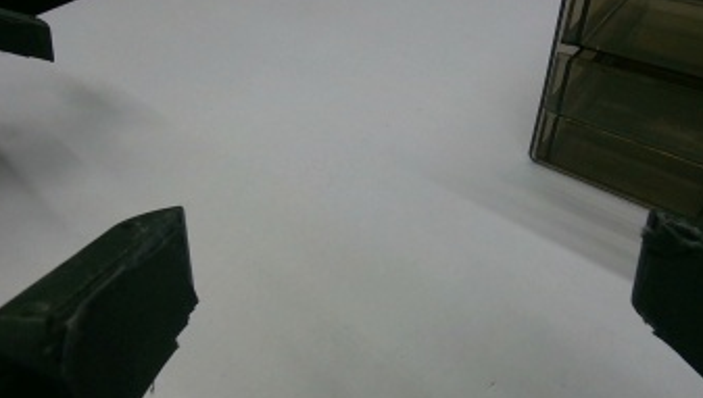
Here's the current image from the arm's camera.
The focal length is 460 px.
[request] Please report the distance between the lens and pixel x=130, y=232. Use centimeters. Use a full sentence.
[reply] From where the picture was taken, pixel x=130, y=232 is about 8 cm away.
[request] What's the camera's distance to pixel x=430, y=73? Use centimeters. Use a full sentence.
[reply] Pixel x=430, y=73 appears at a camera distance of 31 cm.
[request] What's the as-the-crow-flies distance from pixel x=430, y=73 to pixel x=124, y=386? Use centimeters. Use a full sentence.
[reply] Measured in 3D, the distance from pixel x=430, y=73 to pixel x=124, y=386 is 28 cm.
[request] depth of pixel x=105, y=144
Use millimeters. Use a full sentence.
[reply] The range from the camera to pixel x=105, y=144 is 301 mm.
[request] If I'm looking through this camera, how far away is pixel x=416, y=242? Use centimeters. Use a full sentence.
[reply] Pixel x=416, y=242 is at a depth of 22 cm.
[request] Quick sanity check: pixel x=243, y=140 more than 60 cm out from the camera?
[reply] no
